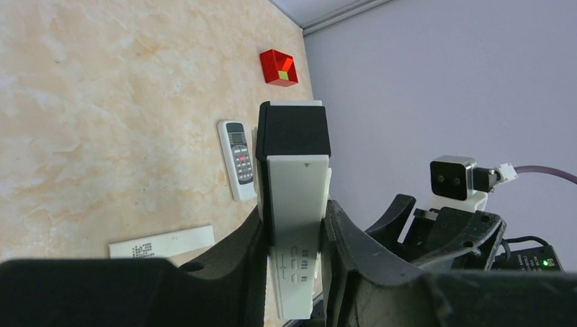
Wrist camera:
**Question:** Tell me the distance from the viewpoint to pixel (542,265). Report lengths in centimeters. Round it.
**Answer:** approx. 28 centimeters

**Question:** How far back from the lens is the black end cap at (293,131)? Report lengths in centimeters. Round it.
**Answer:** approx. 10 centimeters

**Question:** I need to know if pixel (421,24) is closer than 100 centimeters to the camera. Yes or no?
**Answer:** yes

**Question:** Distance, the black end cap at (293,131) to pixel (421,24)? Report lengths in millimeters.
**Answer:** approx. 862 millimeters

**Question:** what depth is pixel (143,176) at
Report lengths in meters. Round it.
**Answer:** approx. 0.38 meters

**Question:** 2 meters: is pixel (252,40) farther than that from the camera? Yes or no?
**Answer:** no

